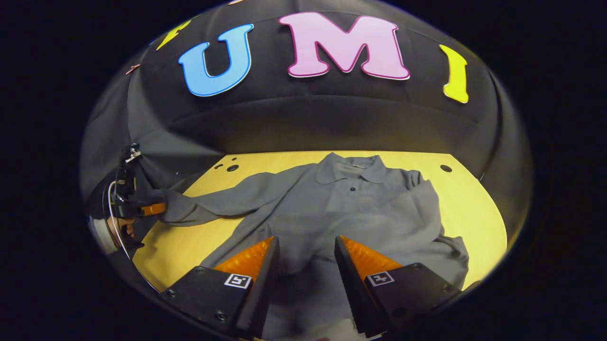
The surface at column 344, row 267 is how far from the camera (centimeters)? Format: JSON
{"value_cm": 9.4}
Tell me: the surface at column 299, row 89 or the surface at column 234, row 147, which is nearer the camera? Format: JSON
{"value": "surface at column 299, row 89"}
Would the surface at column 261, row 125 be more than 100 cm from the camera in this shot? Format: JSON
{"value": false}
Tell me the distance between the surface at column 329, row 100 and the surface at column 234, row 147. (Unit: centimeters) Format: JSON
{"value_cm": 42.5}
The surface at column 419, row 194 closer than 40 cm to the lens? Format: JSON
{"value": true}
